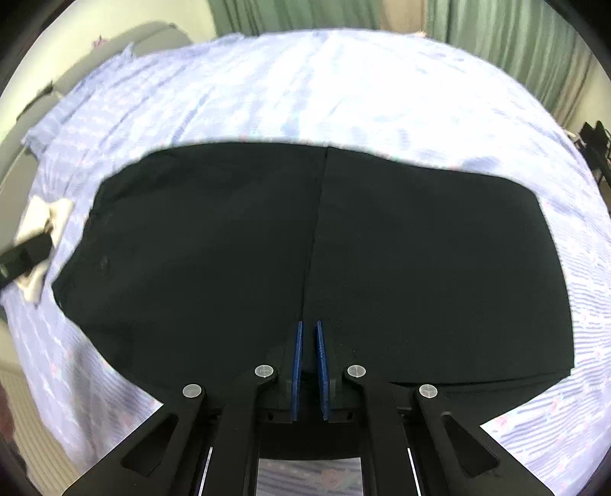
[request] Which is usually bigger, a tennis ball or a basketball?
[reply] A basketball is much bigger than a tennis ball.
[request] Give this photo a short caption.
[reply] Dark garment laid out before a gripper
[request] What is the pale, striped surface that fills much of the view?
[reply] It is a bed covered with a light purple and white patterned sheet.
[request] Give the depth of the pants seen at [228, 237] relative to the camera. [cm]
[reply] 18.0 centimetres
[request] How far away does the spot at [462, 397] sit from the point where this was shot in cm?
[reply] 10.7 centimetres
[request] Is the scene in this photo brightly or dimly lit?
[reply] The scene is brightly lit, especially toward the top of the bed.
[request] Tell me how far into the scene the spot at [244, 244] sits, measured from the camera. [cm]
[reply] 17.6 centimetres
